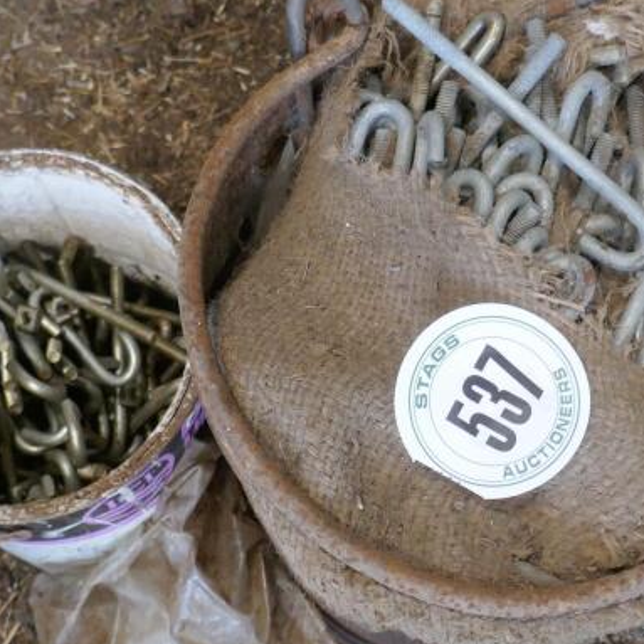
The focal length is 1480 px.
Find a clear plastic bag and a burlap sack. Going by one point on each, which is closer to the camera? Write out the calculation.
Clear plastic bag: at (185, 622), depth ≈ 75.4 cm
Burlap sack: at (633, 454), depth ≈ 57.4 cm
Compare the depths: 57.4 < 75.4
Closer: burlap sack
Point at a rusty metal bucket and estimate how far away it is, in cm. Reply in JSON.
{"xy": [330, 547], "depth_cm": 53.6}
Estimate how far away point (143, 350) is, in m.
0.774
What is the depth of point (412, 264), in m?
0.592
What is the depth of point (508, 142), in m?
0.598
